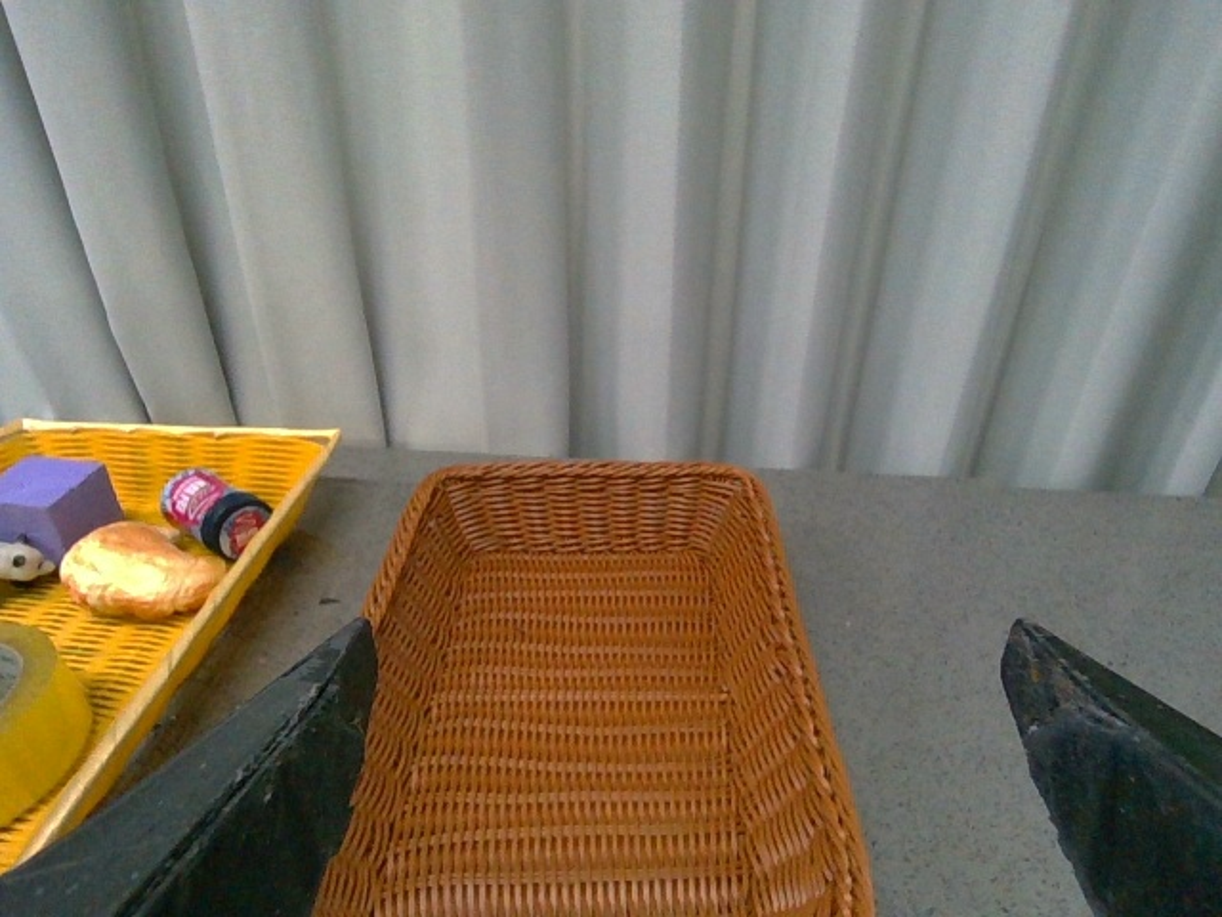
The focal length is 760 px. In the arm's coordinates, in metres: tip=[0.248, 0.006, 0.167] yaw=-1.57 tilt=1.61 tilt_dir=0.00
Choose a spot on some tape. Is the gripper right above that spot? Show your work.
Tape: at (44, 705)
Where the gripper would land: below the picture
Offset right in the picture ≈ -0.310 m
Offset up in the picture ≈ 0.213 m
Picture right, in the arm's axes = (cos(yaw), sin(yaw)) = (cos(-1.57), sin(-1.57)) = (0.001, -1.000)
Picture up, in the arm's axes = (-sin(yaw), cos(yaw)) = (1.000, 0.001)
Move = offset right × picture right + offset up × picture up = -0.310 × (0.001, -1.000) + 0.213 × (1.000, 0.001) = (0.213, 0.310) m
Target = tip + move = (0.248, 0.006) + (0.213, 0.310) = (0.461, 0.316) m
Length of the move = √(0.213² + 0.310²) = 0.376 m
Lined up (within 0.02 m)? 0.376 ≥ 0.02, so no
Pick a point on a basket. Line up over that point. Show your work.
Basket: at (600, 740)
Where the gripper would land: below the picture
Offset right in the picture ≈ -0.019 m
Offset up in the picture ≈ 0.218 m
Picture right, in the arm's axes = (cos(yaw), sin(yaw)) = (cos(-1.57), sin(-1.57)) = (0.001, -1.000)
Picture up, in the arm's axes = (-sin(yaw), cos(yaw)) = (1.000, 0.001)
Move = offset right × picture right + offset up × picture up = -0.019 × (0.001, -1.000) + 0.218 × (1.000, 0.001) = (0.218, 0.019) m
Target = tip + move = (0.248, 0.006) + (0.218, 0.019) = (0.466, 0.025) m
Length of the move = √(0.218² + 0.019²) = 0.219 m
Already lined up (within 0.02 m)? 0.219 ≥ 0.02, so no
